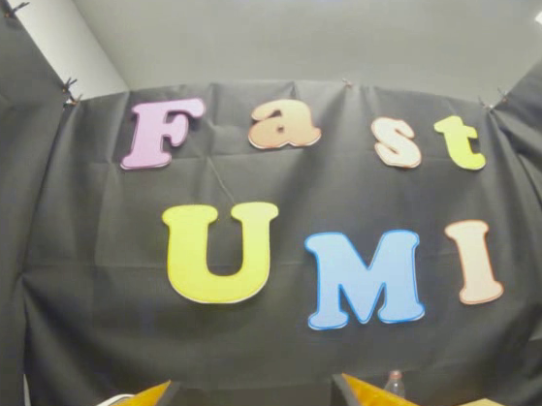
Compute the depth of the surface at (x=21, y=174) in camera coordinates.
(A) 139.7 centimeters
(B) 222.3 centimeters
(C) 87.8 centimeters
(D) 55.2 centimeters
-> C
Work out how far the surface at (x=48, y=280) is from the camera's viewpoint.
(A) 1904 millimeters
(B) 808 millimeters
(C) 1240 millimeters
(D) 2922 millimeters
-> B
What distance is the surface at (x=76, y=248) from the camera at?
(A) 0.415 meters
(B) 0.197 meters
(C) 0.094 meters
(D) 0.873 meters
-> D
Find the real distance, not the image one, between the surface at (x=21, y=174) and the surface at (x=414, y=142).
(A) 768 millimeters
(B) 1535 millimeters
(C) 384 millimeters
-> B
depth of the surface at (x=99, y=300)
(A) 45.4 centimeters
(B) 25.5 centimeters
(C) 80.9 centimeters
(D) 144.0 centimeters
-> C
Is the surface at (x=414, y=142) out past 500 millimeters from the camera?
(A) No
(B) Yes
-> B
